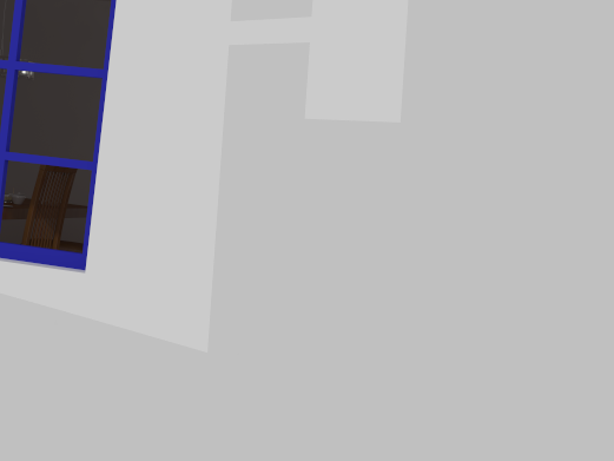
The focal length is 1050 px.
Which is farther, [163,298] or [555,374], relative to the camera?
[163,298]

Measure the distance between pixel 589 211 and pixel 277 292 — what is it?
3.44ft

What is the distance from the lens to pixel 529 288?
132 inches

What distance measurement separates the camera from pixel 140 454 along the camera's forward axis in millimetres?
3653

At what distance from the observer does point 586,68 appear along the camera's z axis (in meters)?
3.30

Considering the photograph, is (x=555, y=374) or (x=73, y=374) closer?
(x=555, y=374)

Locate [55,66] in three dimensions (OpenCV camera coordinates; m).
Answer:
(-0.92, -0.60, 3.78)

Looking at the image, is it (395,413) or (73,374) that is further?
(73,374)

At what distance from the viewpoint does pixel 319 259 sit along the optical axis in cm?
350

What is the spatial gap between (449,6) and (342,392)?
131cm

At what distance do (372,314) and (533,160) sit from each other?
72 cm

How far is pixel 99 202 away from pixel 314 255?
2.60ft

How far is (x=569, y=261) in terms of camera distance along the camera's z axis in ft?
10.9

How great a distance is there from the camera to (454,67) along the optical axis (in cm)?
338

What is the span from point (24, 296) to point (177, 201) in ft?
2.21

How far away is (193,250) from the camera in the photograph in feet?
11.8

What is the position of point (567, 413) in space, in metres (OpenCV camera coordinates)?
(0.82, 0.57, 3.33)

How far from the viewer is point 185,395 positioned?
3.61 m

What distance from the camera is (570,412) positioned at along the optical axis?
3332mm

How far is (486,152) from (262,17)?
0.88 metres

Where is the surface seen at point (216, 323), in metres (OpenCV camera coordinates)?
(-0.31, 0.32, 3.58)
